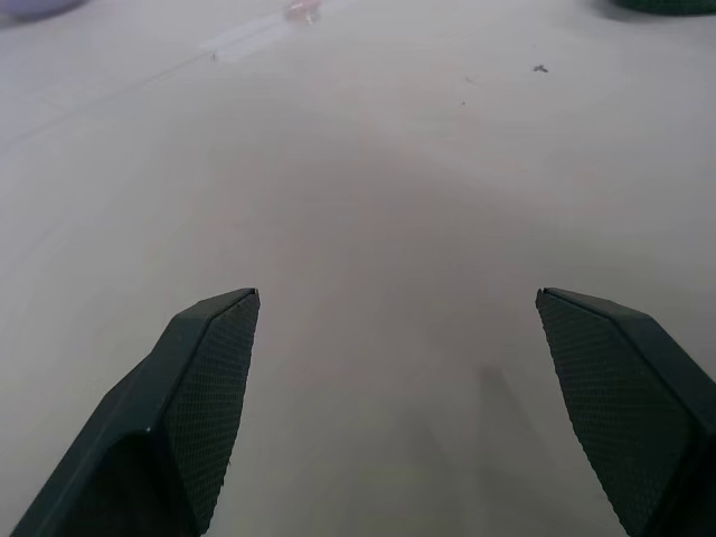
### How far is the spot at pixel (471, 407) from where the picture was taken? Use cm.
The spot at pixel (471, 407) sits about 10.8 cm away.

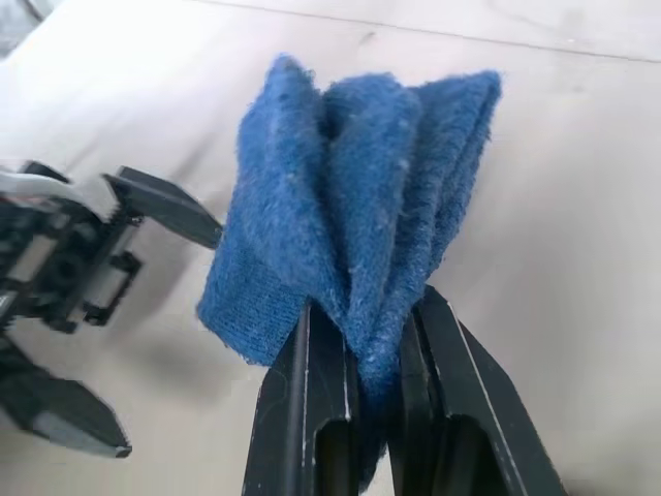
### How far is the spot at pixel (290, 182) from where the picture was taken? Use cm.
The spot at pixel (290, 182) sits about 7.0 cm away.

